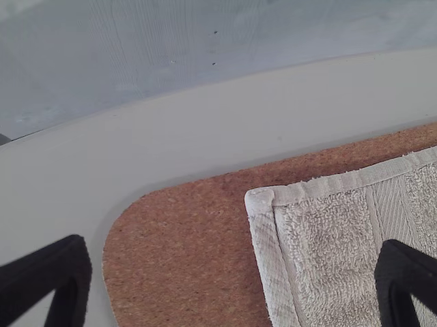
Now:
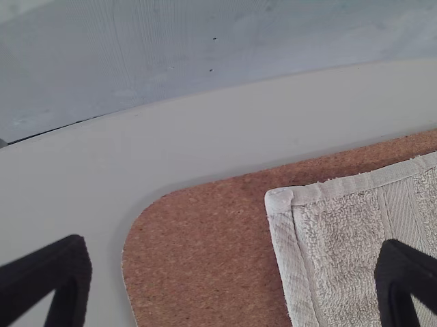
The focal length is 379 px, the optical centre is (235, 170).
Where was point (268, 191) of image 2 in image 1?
[247, 191]
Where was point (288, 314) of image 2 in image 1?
[269, 318]
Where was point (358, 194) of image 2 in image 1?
[345, 193]
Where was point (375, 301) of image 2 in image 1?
[363, 305]
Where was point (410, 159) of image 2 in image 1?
[403, 155]
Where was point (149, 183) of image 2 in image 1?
[128, 183]
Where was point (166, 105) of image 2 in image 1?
[146, 103]
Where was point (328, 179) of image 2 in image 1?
[313, 178]
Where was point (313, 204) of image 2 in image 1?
[296, 204]
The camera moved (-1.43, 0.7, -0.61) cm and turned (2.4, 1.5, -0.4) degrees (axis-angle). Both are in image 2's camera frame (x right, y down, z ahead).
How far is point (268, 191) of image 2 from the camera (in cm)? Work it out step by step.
Same point in image 1: (247, 191)
Lens distortion: small
Without the rotation = (247, 191) rotated by (-2.4, -1.5, 0.4) degrees = (237, 207)
Disparity in x = 237 - 268 = -31 px
Pixels from centre = 237 - 235 = 2 px
Depth = (focal length * move right - pixels from centre * move ahead) / disparity = (379 * (-1.43) - 2 * (-0.61)) / (-31) = (-541.97 - (-1.22)) / (-31) = -540.75 / (-31) = 17.4 cm
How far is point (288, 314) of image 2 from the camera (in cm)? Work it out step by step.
Same point in image 1: (269, 318)
Lens distortion: too large to triangulate
Depth: about 17.5 cm
